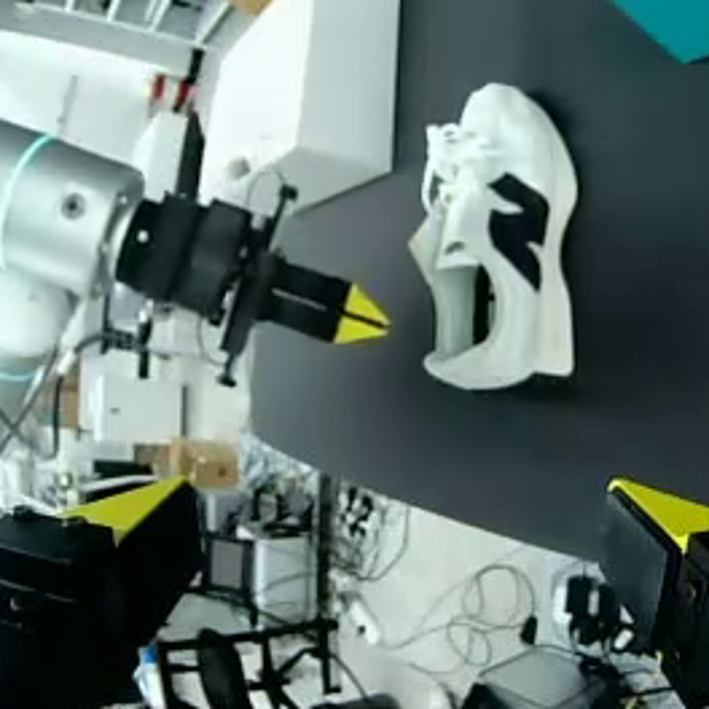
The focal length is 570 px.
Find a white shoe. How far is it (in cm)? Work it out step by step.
Location: (498, 173)
Endpoints: (415, 235), (562, 237)
Size in pixels = sqrt((562 - 415)**2 + (237 - 235)**2) = 147 px
Real size ~ 12.8 cm
Distance = focal length * real size / size in pixels = 570 * 12.8 / 147 = 49.6 cm
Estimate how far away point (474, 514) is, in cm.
53.4
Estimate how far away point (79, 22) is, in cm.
436.3
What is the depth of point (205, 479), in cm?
278.5
